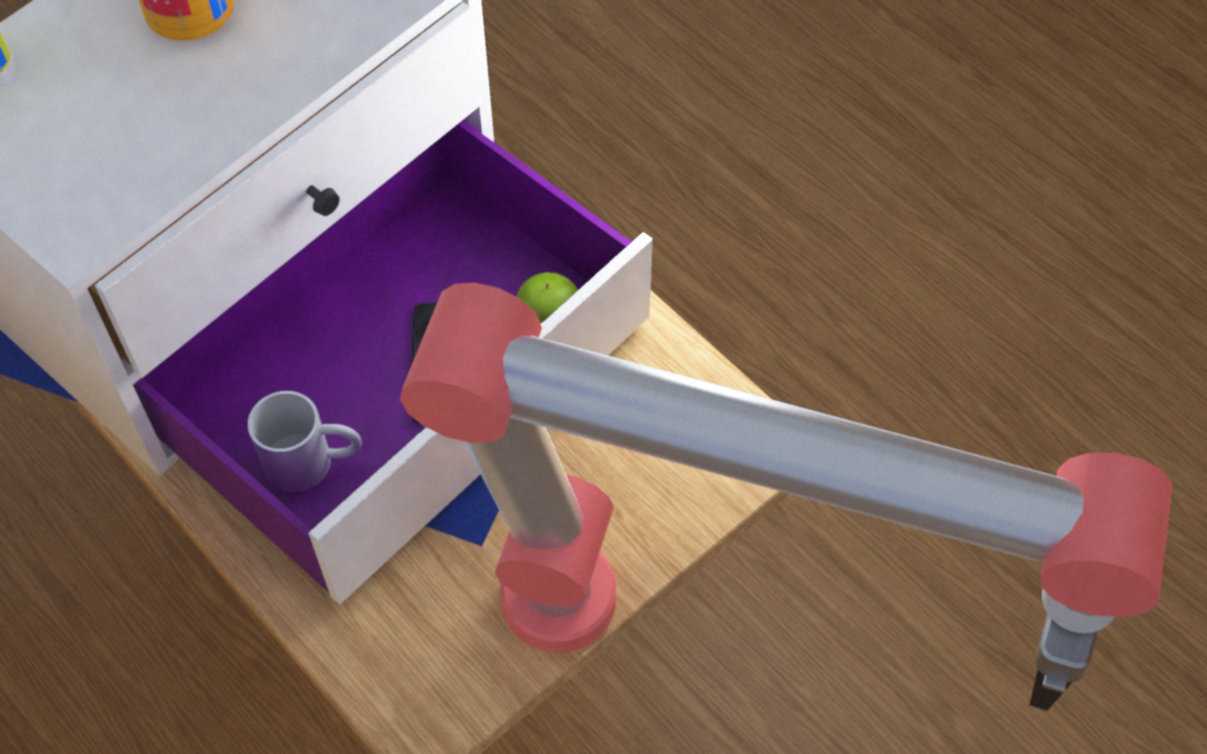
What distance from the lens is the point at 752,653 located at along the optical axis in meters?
2.221

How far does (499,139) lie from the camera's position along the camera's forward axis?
2.692m

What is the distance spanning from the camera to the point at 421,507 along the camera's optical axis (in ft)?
5.194

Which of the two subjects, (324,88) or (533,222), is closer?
(324,88)

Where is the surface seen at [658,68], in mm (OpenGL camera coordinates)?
(92, 516, -2771)

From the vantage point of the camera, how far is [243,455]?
1.655m

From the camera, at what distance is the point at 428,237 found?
5.895ft

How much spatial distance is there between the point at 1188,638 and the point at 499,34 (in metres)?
1.464

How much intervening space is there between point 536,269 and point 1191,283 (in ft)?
4.053

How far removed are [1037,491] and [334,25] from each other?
778mm

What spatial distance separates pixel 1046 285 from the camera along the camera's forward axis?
8.318 ft

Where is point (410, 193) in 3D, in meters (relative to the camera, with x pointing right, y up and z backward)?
(-0.209, 0.199, -1.799)

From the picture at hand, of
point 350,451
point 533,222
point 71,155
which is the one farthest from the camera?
point 533,222

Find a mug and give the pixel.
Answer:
[289,429]

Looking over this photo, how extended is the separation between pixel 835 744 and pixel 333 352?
884 millimetres

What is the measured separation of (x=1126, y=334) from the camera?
248.7cm

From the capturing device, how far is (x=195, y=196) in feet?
4.734

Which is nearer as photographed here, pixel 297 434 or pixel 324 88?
pixel 324 88
